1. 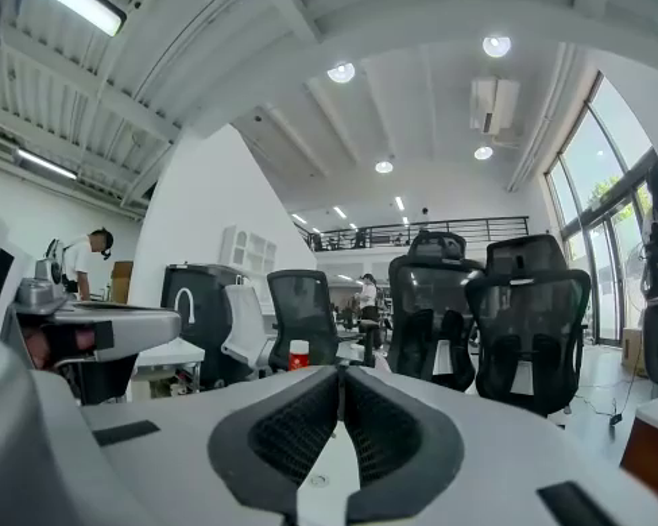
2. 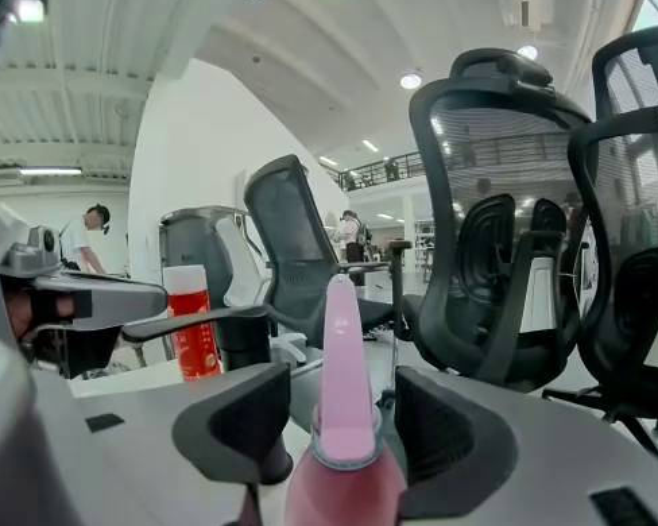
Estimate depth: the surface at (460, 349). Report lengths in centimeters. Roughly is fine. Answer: 38 centimeters.
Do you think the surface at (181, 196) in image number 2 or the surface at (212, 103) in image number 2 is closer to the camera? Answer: The surface at (181, 196) in image number 2.
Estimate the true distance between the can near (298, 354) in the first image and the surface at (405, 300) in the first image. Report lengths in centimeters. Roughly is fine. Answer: 52 centimeters.
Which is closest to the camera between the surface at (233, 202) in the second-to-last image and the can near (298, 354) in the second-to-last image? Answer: The can near (298, 354) in the second-to-last image.
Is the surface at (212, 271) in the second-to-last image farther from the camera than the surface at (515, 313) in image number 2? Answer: Yep.
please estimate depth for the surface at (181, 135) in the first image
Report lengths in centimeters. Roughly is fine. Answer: 165 centimeters.
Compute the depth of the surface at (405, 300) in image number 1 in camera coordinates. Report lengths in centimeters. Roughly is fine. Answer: 86 centimeters.
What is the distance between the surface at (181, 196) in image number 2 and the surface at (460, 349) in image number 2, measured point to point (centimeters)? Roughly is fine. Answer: 245 centimeters.
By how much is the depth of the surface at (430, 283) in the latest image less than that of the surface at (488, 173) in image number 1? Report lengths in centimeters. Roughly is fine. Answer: 397 centimeters.
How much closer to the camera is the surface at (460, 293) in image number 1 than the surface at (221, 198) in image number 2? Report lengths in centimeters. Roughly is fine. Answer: 159 centimeters.
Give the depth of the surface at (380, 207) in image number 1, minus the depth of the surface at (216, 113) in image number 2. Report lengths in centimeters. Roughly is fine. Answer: 387 centimeters.
